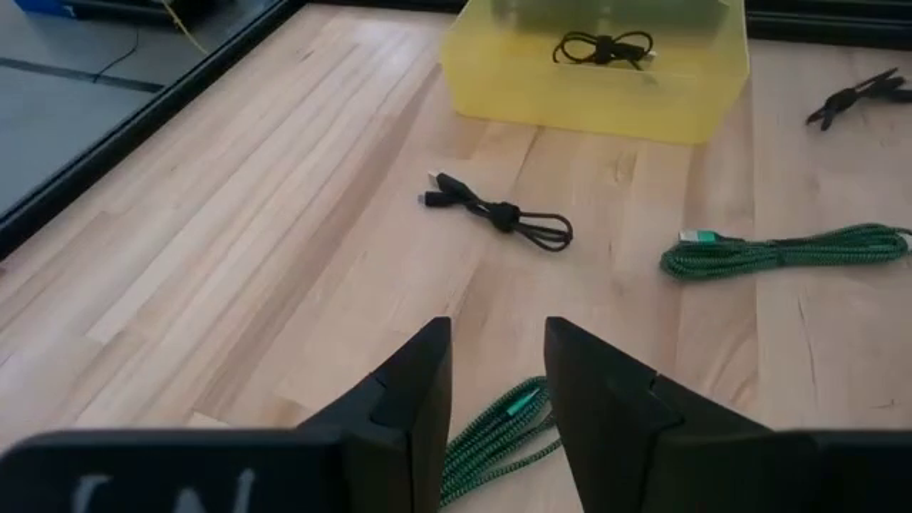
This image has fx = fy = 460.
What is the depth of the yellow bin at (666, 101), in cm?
37.6
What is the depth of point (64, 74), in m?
2.506
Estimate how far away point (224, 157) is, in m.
0.452
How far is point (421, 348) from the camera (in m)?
0.087
